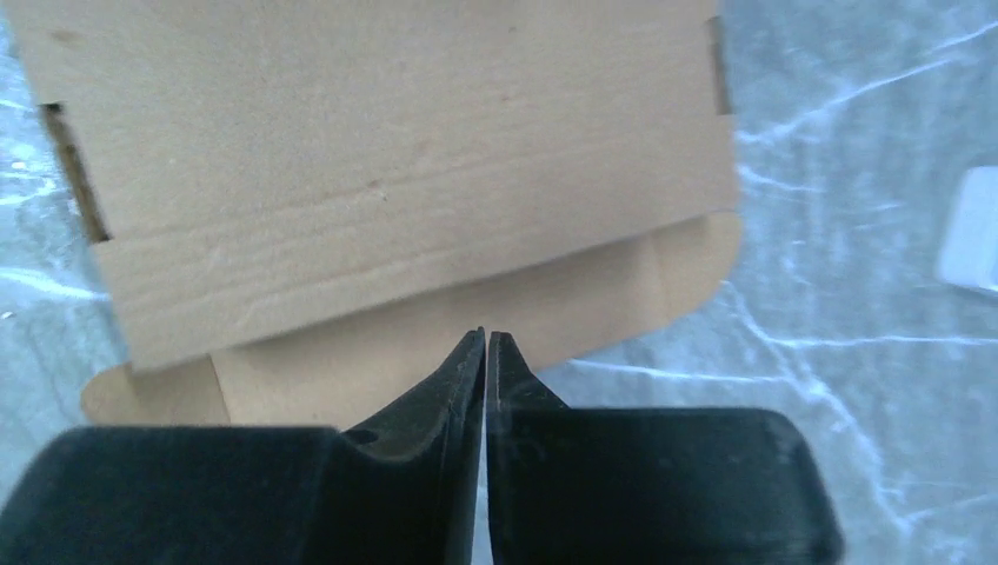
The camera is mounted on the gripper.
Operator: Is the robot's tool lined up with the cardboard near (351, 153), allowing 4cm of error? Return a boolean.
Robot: false
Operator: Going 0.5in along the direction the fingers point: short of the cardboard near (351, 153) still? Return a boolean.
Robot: true
